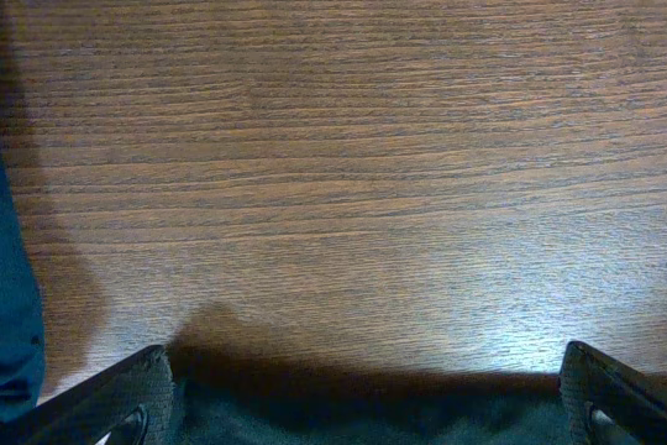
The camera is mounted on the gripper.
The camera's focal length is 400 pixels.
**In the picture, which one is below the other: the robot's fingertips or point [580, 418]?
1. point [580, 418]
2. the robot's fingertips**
1.

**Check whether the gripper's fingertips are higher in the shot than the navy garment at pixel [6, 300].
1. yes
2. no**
2.

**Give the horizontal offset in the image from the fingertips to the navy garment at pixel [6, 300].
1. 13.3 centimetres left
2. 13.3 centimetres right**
1.

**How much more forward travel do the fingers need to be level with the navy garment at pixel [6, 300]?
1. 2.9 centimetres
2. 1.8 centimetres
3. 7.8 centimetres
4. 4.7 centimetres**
4.

